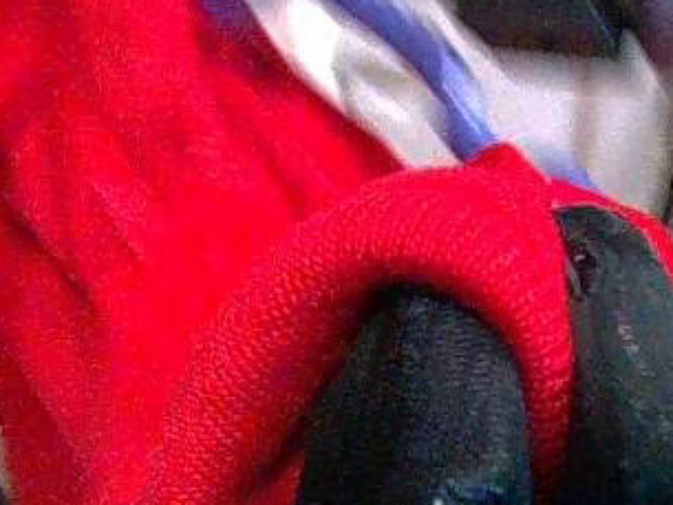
Distance of the point at <351, 312> from the lens? Give it in inches. Roughly is fine. about 3 in
The point at <546, 40>: less than 9 in from camera? yes
Quick sanity check: the point at <321, 382> more than 2 in out from the camera? yes
What depth does the camera see the point at <294, 450> at? Give it in inches. Roughly is fine. about 3 in
How far does the camera sit from the point at <453, 192>? Give it in inches. Roughly is fine. about 3 in
Give an estimate of the distance between the point at <546, 40> and the point at <294, 450>. Give it in inches. Roughly is fine. about 4 in
